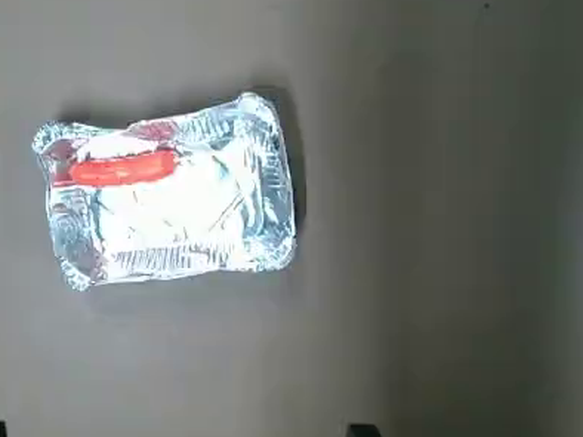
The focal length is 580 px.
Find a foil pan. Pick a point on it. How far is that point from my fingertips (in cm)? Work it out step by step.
Where the fingertips would meet: pixel (180, 433), depth ≈ 15.6 cm
Foil pan: pixel (184, 194), depth ≈ 53.5 cm
Ahead = object depth - fingertip depth = 53.5 - 15.6 = 37.9 cm
Right of the fingertips ≈ -1.7 cm
Down from the fingertips ≈ -9.9 cm
Total distance = √(ahead² + right² + down²) = √(37.9² + (-1.7)² + (-9.9)²) = 39.2 cm
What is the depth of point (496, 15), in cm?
51.1
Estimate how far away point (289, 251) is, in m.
0.54
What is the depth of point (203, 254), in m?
0.54
